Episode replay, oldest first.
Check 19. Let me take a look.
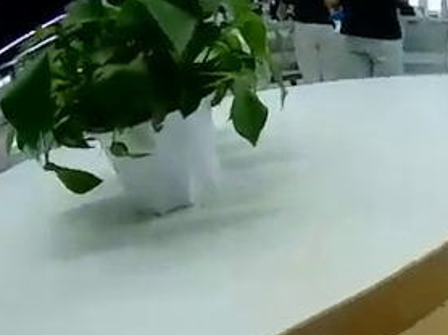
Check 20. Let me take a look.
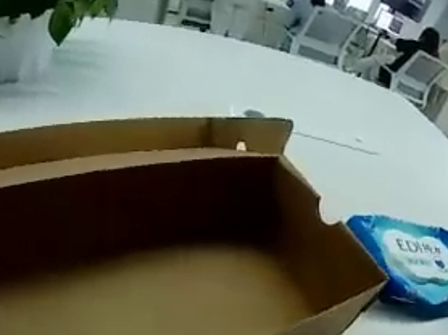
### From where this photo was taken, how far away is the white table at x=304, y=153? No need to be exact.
Approximately 529mm

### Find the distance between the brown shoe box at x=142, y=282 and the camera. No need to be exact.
Approximately 269mm

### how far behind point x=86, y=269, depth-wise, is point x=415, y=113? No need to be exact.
Approximately 763mm

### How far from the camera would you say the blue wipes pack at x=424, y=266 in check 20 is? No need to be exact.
Approximately 316mm

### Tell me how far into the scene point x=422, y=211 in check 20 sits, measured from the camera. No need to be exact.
Approximately 484mm

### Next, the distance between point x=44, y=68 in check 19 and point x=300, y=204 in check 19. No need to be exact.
Approximately 311mm

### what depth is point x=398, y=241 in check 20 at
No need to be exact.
Approximately 341mm

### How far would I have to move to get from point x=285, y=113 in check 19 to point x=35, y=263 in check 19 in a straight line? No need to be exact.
Approximately 543mm

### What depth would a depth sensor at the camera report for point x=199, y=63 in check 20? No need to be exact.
Approximately 768mm

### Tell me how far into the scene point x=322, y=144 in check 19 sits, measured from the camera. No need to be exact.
Approximately 521mm

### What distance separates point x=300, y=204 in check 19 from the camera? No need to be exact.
Approximately 385mm

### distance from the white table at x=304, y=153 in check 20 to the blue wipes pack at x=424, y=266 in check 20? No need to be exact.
Approximately 266mm

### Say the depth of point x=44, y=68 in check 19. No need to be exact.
Approximately 268mm

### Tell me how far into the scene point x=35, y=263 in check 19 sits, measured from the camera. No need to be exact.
Approximately 421mm

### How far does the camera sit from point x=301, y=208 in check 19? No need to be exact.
Approximately 374mm

